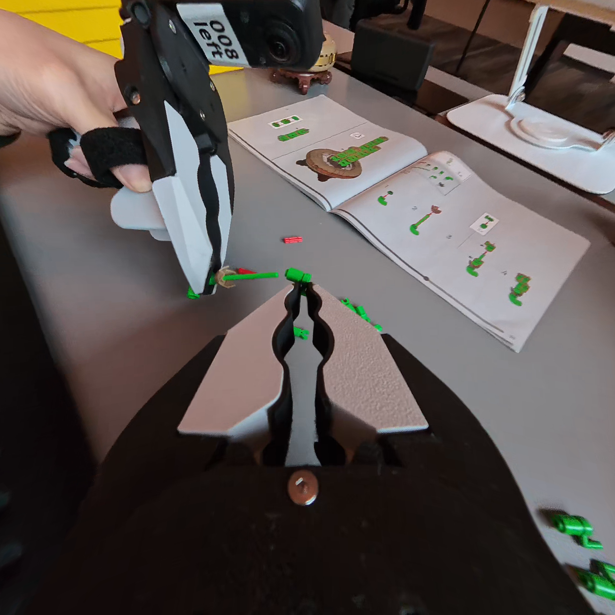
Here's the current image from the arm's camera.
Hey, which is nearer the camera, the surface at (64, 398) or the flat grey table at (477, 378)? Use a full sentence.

Looking at the surface at (64, 398) and the flat grey table at (477, 378), the camera sits closer to the surface at (64, 398).

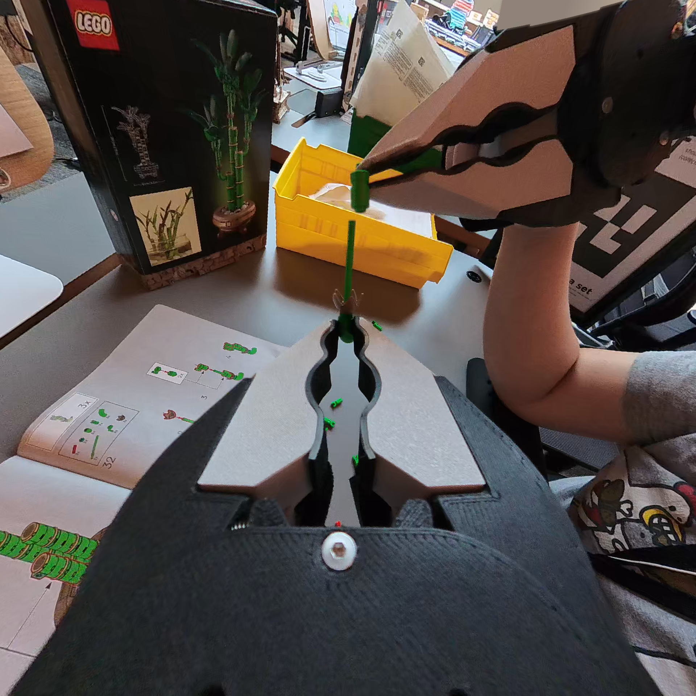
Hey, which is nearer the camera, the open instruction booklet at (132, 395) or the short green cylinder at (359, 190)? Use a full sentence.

Looking at the open instruction booklet at (132, 395) and the short green cylinder at (359, 190), the camera sits closer to the short green cylinder.

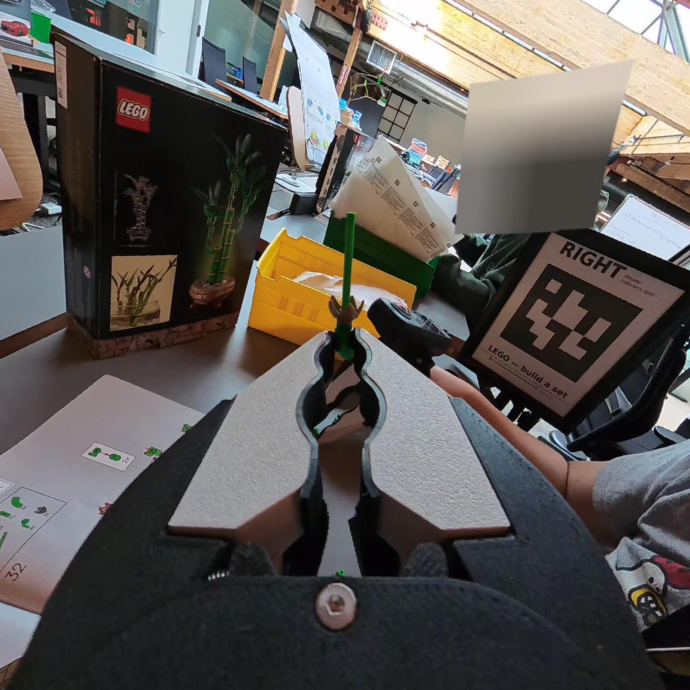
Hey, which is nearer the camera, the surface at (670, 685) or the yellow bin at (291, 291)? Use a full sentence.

Looking at the surface at (670, 685) and the yellow bin at (291, 291), the camera sits closer to the surface at (670, 685).

